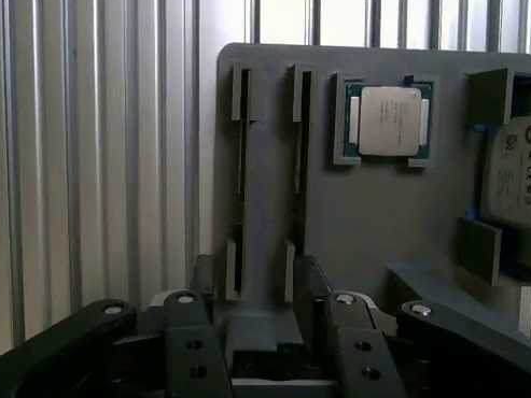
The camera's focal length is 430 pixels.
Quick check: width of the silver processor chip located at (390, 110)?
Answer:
37 millimeters
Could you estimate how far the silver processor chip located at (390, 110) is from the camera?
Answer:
259 millimeters
